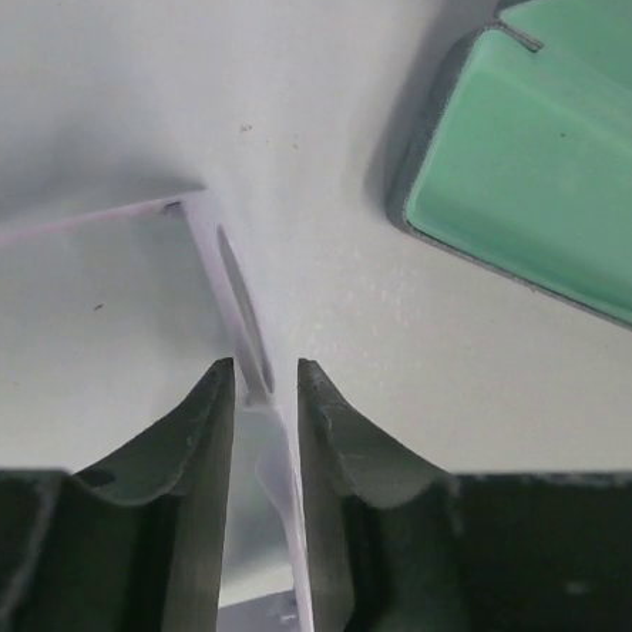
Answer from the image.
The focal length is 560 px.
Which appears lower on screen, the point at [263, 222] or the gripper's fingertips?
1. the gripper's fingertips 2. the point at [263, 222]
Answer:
1
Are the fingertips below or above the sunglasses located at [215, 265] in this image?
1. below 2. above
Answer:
1
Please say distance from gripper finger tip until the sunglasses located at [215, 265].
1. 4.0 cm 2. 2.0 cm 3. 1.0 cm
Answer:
1
